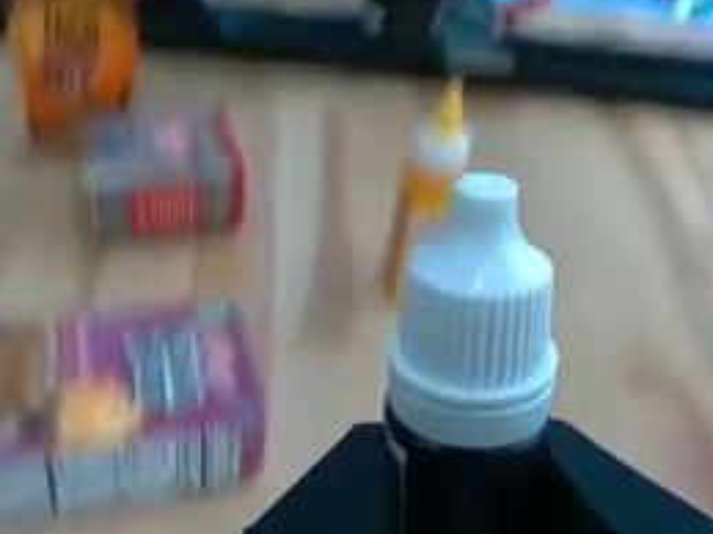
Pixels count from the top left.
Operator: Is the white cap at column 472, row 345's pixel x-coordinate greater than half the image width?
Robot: Yes.
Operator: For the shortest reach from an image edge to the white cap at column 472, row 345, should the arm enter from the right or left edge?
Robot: Right.
